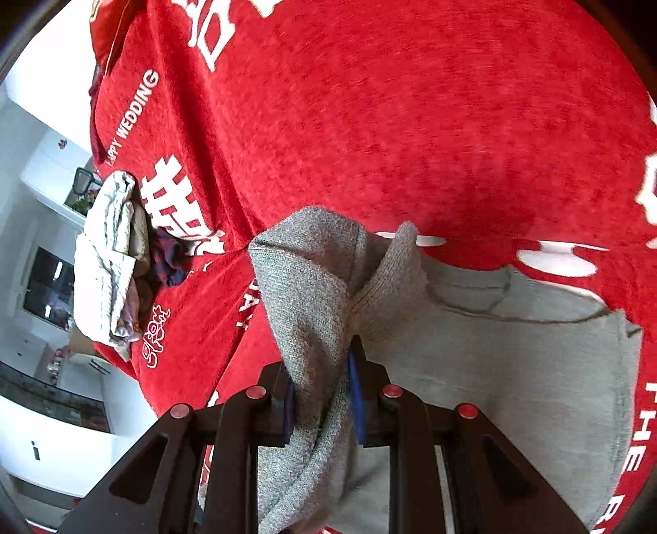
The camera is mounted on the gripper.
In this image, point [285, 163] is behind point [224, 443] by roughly 19.4 cm.
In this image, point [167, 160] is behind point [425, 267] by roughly 11.3 cm.
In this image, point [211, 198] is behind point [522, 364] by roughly 24.8 cm.
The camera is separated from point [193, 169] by 34.7 cm.
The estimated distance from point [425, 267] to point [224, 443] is 27.0 cm.
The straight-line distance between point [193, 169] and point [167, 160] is 11.5 cm.
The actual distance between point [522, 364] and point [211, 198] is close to 49.8 cm.
